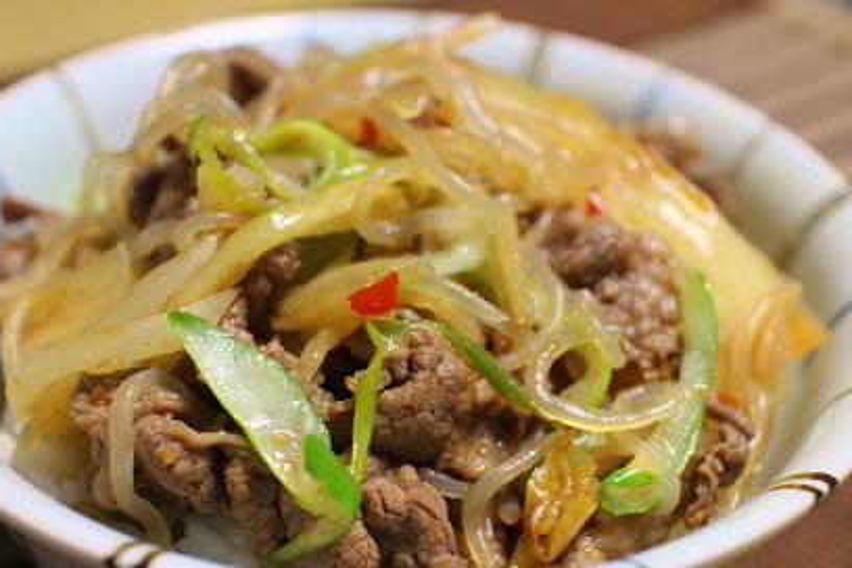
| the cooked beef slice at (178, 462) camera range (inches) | 8.7 |
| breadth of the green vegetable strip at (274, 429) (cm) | 1.0 |
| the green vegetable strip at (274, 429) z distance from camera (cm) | 22.2 |
